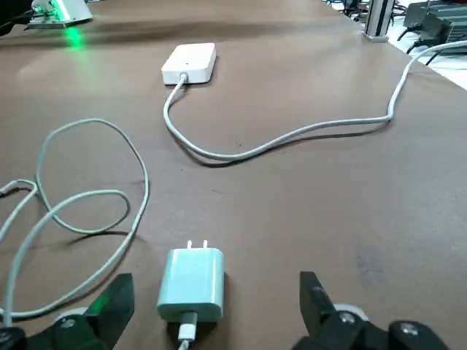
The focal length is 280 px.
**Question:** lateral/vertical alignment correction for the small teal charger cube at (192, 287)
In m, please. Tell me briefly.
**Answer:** 0.019 meters to the left and 0.021 meters down, then it's aligned.

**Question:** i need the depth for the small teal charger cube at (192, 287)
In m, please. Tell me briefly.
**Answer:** Looks like 0.184 meters.

